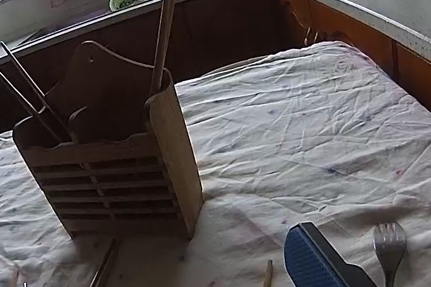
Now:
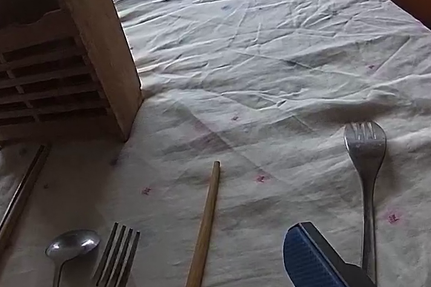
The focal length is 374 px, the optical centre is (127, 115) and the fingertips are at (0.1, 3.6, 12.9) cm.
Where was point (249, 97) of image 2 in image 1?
[295, 202]
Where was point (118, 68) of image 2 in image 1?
[188, 180]
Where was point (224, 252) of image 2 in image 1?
out of view
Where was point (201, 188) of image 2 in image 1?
[257, 281]
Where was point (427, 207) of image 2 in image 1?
out of view
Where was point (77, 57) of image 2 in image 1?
[157, 172]
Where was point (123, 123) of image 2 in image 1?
[189, 225]
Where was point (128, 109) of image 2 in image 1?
[193, 212]
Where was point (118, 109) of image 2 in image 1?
[186, 214]
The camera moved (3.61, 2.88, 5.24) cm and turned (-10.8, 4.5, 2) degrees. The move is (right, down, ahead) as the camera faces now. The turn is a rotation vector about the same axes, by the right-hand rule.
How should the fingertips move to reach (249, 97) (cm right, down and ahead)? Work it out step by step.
Same point in image 1: (295, 202)
Lens distortion: too large to triangulate
Estimated depth ≈ 28.3 cm
Right of the camera ≈ 9.6 cm
Down from the camera ≈ -1.4 cm
From the fingertips = (right, down, depth) − fingertips = (9.6, -1.4, 28.3) − (0.1, 3.6, 12.9) = (9.5, -5.0, 15.4) cm
Between the fingers? no
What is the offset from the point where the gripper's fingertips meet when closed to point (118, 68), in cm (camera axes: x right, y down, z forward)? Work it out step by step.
Same point in image 1: (188, 180)
Lens distortion: small
Corrected for the turn = (188, 180) rotated by (10.8, -4.5, -2) degrees = (158, 107)
Shift in x = 158 − 118 = 40 px
Pixels from centre = 158 − 127 = 31 px
Depth = (focal length × move right − pixels from centre × move ahead) / shift = (374 × 3.61 − 31 × 5.24) / 40 = (1350.14 − 162.44) / 40 = 1187.7 / 40 = 29.7 cm
Right of the camera = (x − centre x) × depth / focal length = (118 − 127) × 29.7 / 374 = -0.7 cm
Down from the camera = (y − centre y) × depth / focal length = (68 − 115) × 29.7 / 374 = -3.7 cm
From the fingertips = (right, down, depth) − fingertips = (-0.7, -3.7, 29.7) − (0.1, 3.6, 12.9) = (-0.8, -7.3, 16.8) cm
Between the fingers? no
